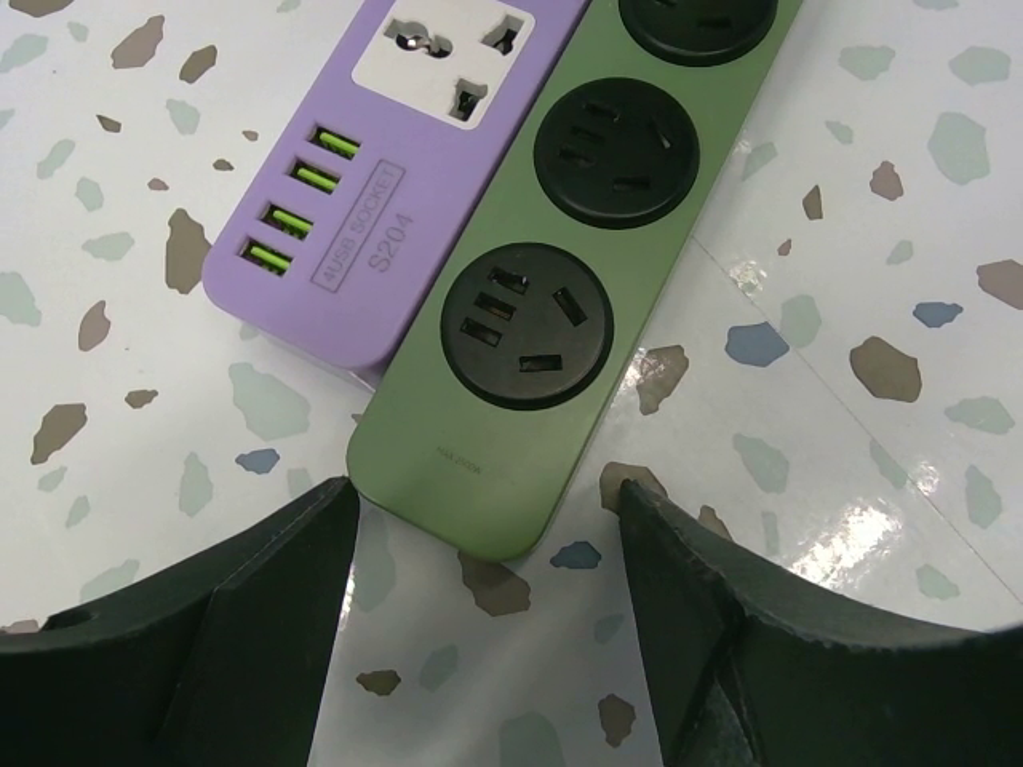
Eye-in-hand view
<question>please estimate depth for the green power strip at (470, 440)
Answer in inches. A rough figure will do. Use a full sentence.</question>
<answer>Measured from the camera, the green power strip at (470, 440) is 5 in away.</answer>
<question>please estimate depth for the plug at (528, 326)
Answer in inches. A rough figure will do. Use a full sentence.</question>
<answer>Measured from the camera, the plug at (528, 326) is 5 in away.</answer>
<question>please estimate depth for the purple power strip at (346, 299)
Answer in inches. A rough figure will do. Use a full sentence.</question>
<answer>Measured from the camera, the purple power strip at (346, 299) is 5 in away.</answer>
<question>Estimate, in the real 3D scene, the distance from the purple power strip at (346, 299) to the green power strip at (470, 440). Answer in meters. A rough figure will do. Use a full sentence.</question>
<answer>A straight line from the purple power strip at (346, 299) to the green power strip at (470, 440) would be 0.04 m long.</answer>
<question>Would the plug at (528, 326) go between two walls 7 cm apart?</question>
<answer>Yes</answer>
